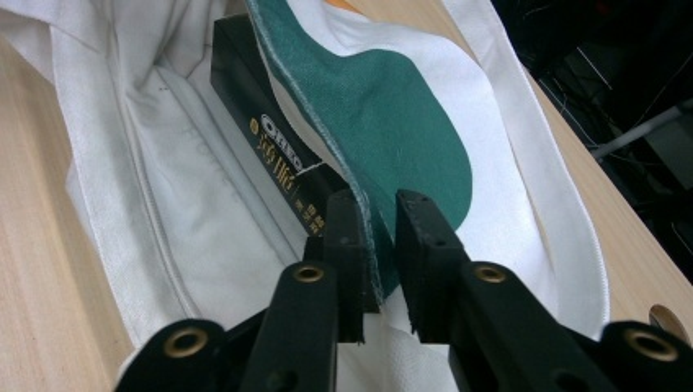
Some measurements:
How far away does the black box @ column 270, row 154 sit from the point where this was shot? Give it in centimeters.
roughly 21.5 centimeters

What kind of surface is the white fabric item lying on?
A light wooden tabletop

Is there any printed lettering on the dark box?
Yes, the dark box has lettering printed on it.

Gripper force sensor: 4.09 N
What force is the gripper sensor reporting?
4.09 N

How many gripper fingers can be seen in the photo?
Two

